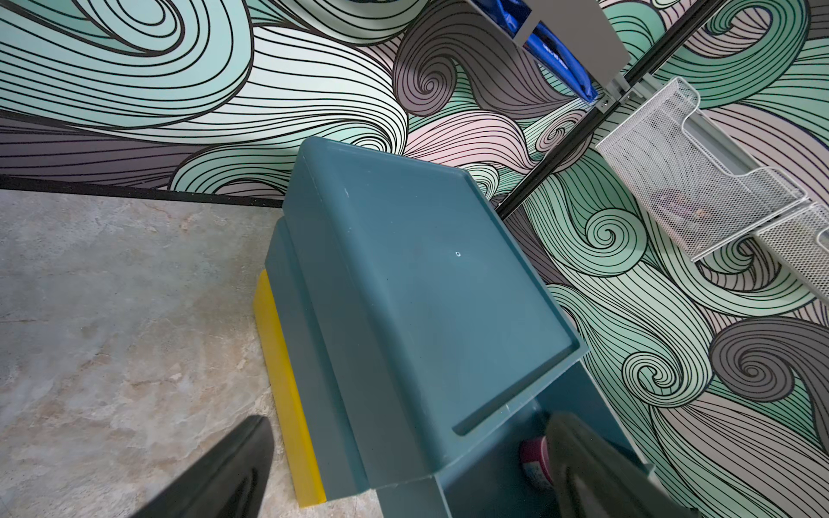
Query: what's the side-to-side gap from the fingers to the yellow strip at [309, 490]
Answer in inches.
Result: 3.4 inches left, more or less.
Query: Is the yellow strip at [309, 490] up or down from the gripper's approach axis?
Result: It's down in the gripper's frame.
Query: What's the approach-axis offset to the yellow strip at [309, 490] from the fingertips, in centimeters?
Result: That'd be 7.5 centimeters.
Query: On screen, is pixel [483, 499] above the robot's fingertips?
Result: No.
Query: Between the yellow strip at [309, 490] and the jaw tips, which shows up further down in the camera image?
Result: In the camera image, the yellow strip at [309, 490] appears further down.
